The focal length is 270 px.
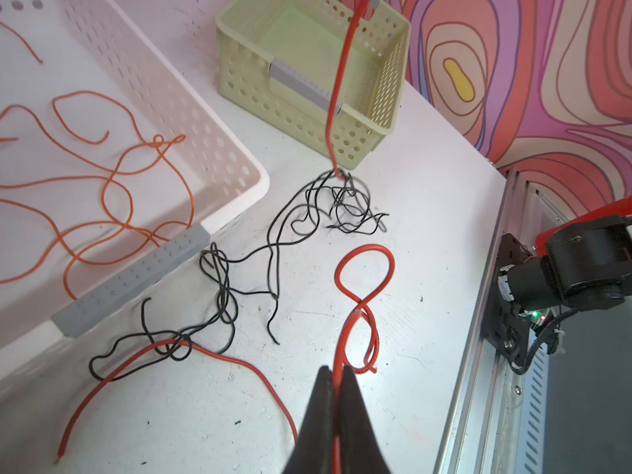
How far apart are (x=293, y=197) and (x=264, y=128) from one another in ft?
0.316

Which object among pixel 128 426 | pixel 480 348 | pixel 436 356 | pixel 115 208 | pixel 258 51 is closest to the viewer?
pixel 128 426

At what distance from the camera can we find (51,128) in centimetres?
24.2

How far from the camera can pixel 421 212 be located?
385 mm

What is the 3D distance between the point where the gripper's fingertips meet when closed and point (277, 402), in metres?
0.158

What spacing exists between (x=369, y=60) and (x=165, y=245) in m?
0.489

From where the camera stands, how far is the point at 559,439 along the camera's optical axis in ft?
1.025

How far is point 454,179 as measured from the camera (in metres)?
0.453

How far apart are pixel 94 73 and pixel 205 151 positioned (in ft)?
0.481

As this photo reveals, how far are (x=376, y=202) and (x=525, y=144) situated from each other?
415 mm

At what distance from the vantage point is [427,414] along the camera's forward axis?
268 millimetres

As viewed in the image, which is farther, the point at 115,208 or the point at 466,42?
the point at 466,42

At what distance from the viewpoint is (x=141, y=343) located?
21.0 centimetres

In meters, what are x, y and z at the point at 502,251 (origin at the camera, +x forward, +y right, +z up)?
(0.410, 0.303, -0.022)

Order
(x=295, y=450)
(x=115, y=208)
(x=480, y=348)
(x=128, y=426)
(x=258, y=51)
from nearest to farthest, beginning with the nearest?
(x=295, y=450) < (x=128, y=426) < (x=115, y=208) < (x=258, y=51) < (x=480, y=348)

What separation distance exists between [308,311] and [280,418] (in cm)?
8.5

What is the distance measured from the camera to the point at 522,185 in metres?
0.543

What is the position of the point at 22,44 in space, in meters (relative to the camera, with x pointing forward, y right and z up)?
(0.259, -0.269, 0.166)

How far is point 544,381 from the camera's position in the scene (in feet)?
1.121

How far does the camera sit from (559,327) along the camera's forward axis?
15.60 inches

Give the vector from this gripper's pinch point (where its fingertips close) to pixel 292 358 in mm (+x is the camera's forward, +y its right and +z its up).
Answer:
(148, -26, -54)

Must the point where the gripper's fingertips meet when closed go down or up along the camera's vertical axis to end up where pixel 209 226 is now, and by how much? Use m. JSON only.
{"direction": "up", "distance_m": 0.056}

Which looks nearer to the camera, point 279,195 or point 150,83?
point 150,83

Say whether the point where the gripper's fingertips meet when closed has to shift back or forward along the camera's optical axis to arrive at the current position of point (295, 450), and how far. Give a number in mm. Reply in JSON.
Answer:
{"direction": "back", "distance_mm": 32}

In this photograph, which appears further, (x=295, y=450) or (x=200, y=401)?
(x=200, y=401)

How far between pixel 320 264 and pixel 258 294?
7.3 cm

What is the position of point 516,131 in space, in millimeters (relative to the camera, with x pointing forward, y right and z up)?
(517, 416, 204)
